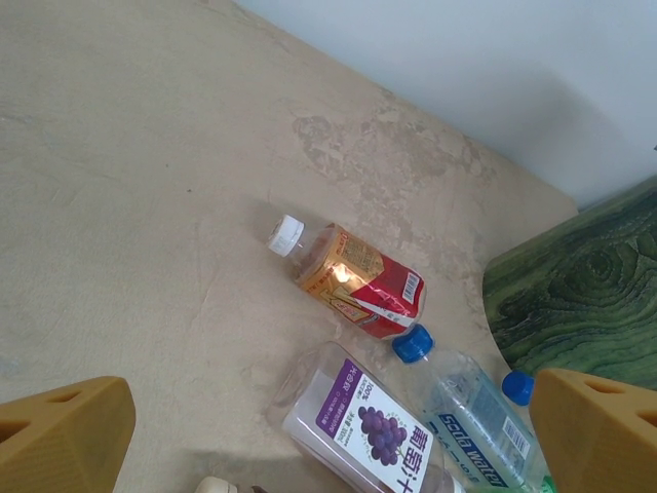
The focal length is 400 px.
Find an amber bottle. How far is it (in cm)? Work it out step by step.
Location: (359, 282)
Edge pixels: (273, 230), (418, 318)
Size in pixels = √((418 - 273)² + (318 - 230)²) = 170 px
Actual size ≈ 13.2 cm
Depth = focal length · actual size / size in pixels = 400 · 13.2 / 170 = 31.1 cm
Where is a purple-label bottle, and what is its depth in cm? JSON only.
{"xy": [361, 423], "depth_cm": 26.7}
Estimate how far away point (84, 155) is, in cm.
27.5
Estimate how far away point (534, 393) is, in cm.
9.2
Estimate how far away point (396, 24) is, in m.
0.49
